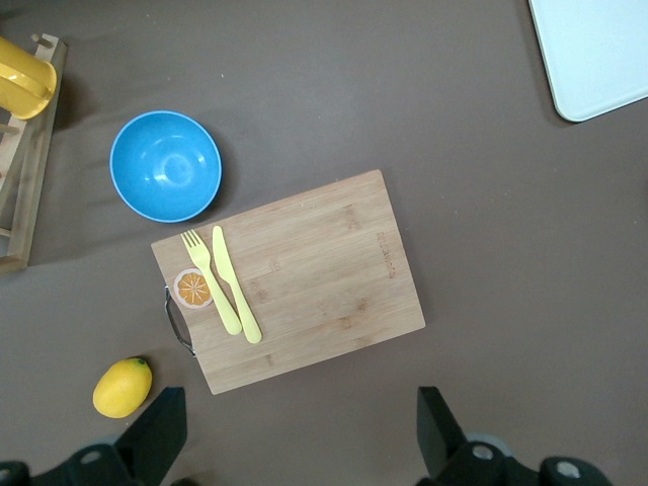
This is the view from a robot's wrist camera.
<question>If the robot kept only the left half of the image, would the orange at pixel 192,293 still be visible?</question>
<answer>yes</answer>
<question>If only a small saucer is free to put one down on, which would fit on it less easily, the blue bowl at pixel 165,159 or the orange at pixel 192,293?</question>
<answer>the blue bowl</answer>
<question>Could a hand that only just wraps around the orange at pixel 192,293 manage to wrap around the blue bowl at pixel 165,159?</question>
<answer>no</answer>
